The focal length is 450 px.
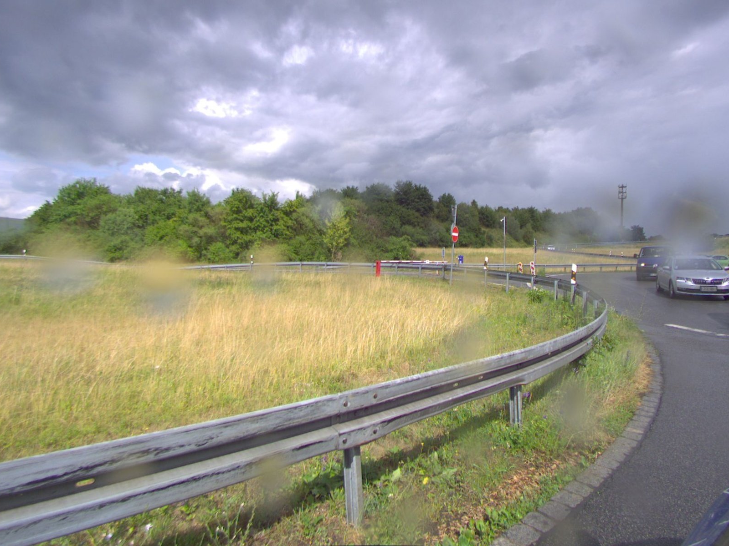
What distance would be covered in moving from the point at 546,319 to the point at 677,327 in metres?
2.67

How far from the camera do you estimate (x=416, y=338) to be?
27.3 ft

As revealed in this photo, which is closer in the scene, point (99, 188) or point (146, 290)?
point (146, 290)

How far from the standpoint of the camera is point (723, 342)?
809 cm

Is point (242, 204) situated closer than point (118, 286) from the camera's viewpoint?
No

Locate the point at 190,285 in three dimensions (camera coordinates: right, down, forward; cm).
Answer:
(-994, 66, 2619)

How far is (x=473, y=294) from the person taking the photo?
17907 mm

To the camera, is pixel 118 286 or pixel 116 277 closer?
pixel 118 286

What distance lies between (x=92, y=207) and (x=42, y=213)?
18.1 metres

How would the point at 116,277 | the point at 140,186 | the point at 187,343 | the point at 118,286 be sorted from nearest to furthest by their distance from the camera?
the point at 187,343 → the point at 118,286 → the point at 116,277 → the point at 140,186

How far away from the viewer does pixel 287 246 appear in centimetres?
4958

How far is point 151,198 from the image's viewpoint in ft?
217

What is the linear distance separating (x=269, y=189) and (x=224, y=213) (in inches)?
228

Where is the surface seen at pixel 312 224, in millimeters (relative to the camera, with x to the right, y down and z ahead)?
(-5957, -5438, 52349)

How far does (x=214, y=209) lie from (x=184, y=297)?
118 ft

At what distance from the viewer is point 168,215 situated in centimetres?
5880

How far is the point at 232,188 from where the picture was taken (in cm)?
6032

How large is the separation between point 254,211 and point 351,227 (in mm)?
11324

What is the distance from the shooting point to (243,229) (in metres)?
51.7

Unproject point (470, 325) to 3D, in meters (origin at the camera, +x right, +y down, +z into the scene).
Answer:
(2.61, 1.24, 11.00)

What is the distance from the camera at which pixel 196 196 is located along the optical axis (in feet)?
182

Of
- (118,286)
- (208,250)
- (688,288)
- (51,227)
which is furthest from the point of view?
(51,227)

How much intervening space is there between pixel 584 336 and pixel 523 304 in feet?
30.9
